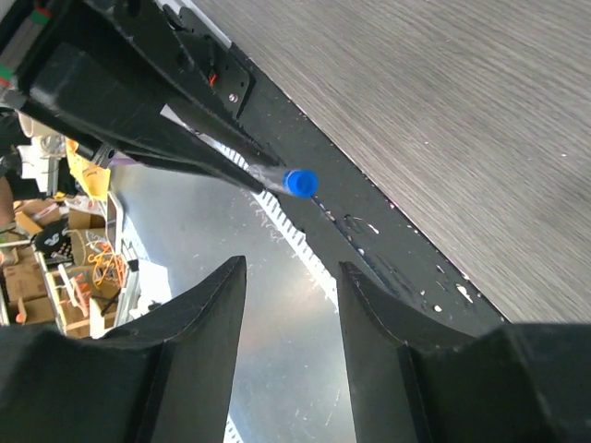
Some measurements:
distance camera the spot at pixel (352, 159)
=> 34.4 centimetres
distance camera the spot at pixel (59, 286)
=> 335.9 centimetres
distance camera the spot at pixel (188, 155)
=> 17.9 centimetres
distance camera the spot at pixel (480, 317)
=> 27.7 centimetres
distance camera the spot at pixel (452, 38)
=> 26.3 centimetres
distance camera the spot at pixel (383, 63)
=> 30.6 centimetres
